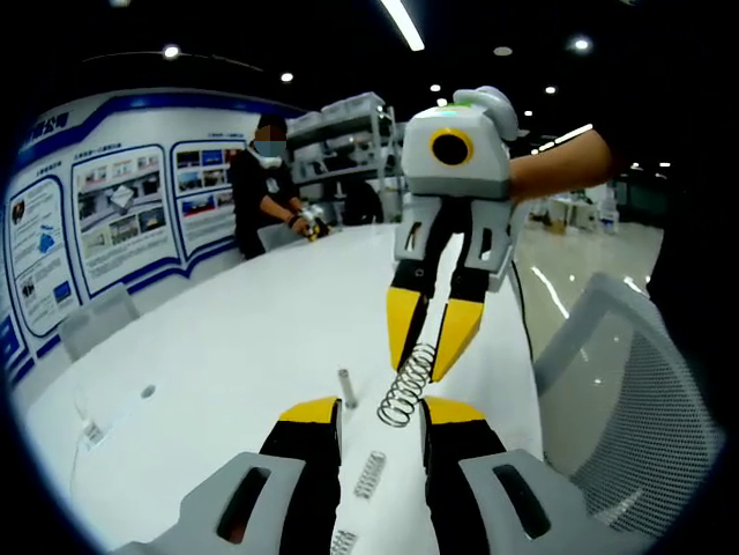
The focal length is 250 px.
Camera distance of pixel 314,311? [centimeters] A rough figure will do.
~54 cm.
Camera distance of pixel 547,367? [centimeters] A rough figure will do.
~27 cm.
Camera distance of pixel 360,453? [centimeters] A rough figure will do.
~21 cm.
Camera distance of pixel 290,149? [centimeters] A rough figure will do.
~274 cm.
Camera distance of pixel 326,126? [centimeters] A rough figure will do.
~216 cm.
